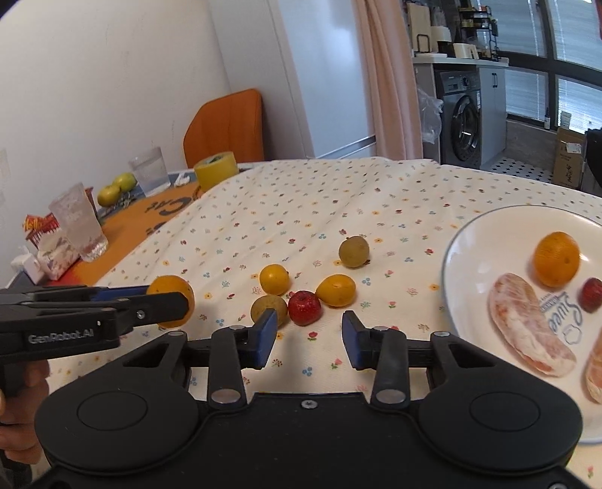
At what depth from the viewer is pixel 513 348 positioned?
12.8 centimetres

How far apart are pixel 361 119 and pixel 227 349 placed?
1.092 metres

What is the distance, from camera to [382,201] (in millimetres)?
315

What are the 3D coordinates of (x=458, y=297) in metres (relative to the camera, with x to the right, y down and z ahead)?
(0.090, 0.029, 0.152)

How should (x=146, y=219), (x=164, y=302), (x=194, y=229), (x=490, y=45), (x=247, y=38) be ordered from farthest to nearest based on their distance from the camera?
(x=490, y=45)
(x=247, y=38)
(x=146, y=219)
(x=194, y=229)
(x=164, y=302)

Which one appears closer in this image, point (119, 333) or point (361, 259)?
point (119, 333)

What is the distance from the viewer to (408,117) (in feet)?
3.430

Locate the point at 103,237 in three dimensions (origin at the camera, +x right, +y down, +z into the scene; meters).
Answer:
(-0.361, -0.020, 0.395)

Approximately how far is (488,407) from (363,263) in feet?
0.626

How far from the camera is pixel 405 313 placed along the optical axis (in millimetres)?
186

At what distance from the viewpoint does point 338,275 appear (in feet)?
0.671

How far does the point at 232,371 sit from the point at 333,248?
0.652 feet

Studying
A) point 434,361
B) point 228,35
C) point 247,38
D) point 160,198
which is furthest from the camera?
point 228,35

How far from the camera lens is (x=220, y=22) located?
34.79 inches

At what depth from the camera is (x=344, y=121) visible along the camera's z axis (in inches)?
37.89

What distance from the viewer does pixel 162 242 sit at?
342 millimetres

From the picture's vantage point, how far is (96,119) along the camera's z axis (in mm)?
828

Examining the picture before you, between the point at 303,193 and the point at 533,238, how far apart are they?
285 mm

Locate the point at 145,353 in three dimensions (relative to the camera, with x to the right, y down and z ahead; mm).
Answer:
(-51, 33, 73)

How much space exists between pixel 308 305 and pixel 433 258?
0.113 metres

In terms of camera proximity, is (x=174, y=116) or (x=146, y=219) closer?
(x=146, y=219)

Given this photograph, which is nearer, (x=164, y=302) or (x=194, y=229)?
(x=164, y=302)

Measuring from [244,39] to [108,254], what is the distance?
946 millimetres
